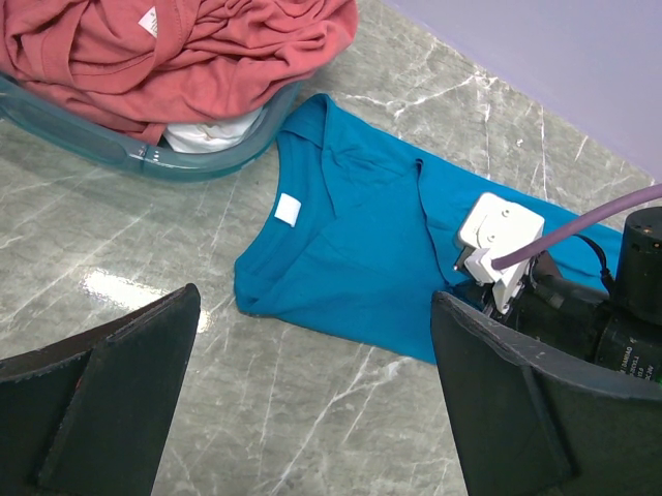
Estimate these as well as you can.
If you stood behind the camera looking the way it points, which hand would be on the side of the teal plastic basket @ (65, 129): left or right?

Left.

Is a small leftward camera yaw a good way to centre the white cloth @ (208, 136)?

Yes.

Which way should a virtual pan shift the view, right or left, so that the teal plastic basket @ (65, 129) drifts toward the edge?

Right.

